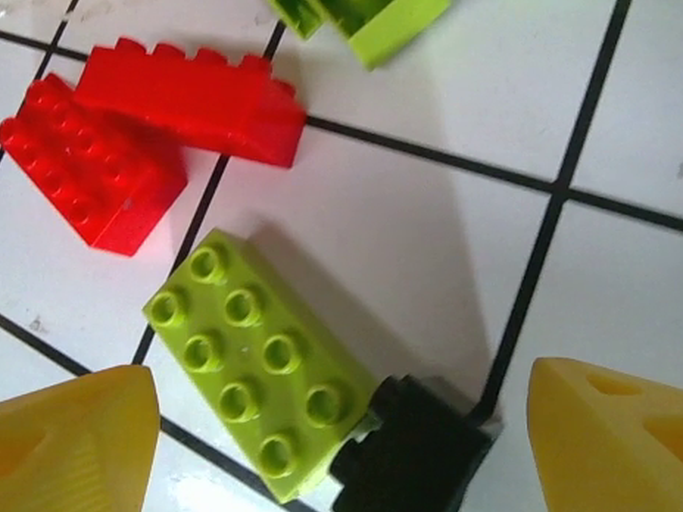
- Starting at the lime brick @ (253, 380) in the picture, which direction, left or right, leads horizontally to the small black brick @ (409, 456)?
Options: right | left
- right
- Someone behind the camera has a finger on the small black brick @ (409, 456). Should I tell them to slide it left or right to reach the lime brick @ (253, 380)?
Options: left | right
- left
